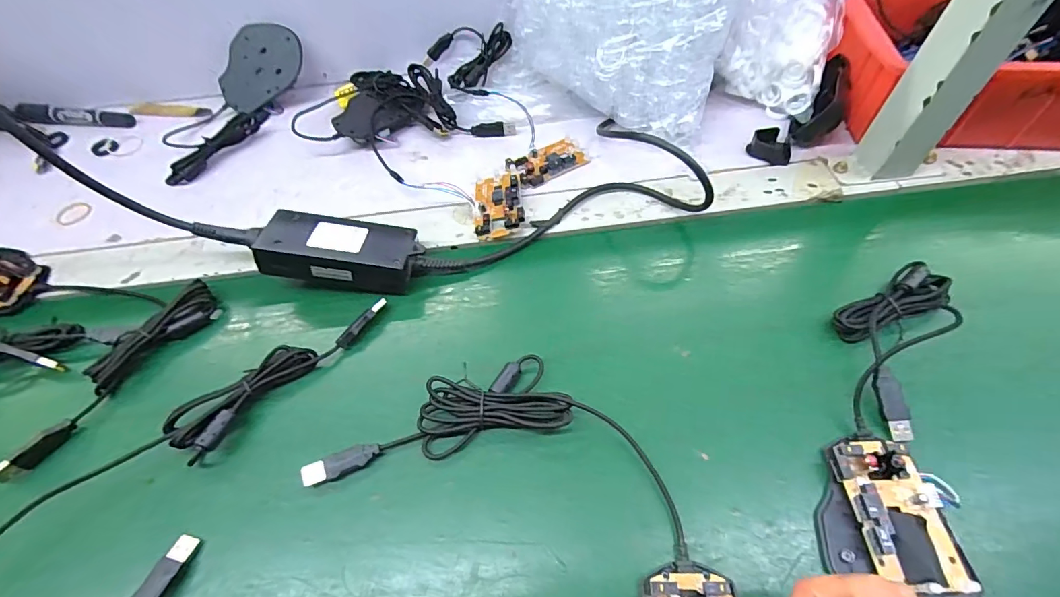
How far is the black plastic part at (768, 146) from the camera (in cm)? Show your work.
Edge pixels: (745, 146), (791, 146)
True size ~ 4.4 cm
Size in pixels = 791 - 745 = 46 px
Focal length ~ 460 px
Distance = focal length * true size / size in pixels = 460 * 4.4 / 46 = 44.0 cm
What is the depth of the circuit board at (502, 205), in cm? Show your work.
Edge pixels: (504, 172), (503, 237)
True size ~ 5.9 cm
Size in pixels = sqrt((504 - 503)**2 + (237 - 172)**2) = 65 px
Distance = focal length * true size / size in pixels = 460 * 5.9 / 65 = 41.8 cm
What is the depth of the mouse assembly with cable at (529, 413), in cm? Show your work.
Edge pixels: (314, 461), (734, 596)
True size ~ 25.4 cm
Size in pixels = sqrt((734 - 314)**2 + (596 - 461)**2) = 441 px
Distance = focal length * true size / size in pixels = 460 * 25.4 / 441 = 26.5 cm
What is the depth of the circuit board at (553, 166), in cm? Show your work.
Edge pixels: (506, 171), (577, 145)
True size ~ 7.5 cm
Size in pixels = sqrt((577 - 506)**2 + (171 - 145)**2) = 76 px
Distance = focal length * true size / size in pixels = 460 * 7.5 / 76 = 45.4 cm
